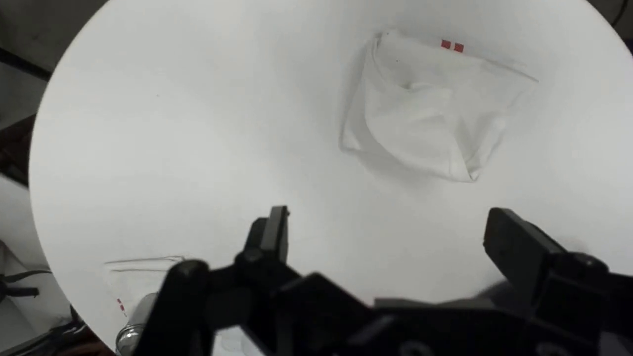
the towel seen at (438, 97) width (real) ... 17.8 cm
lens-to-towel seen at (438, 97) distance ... 42.4 cm
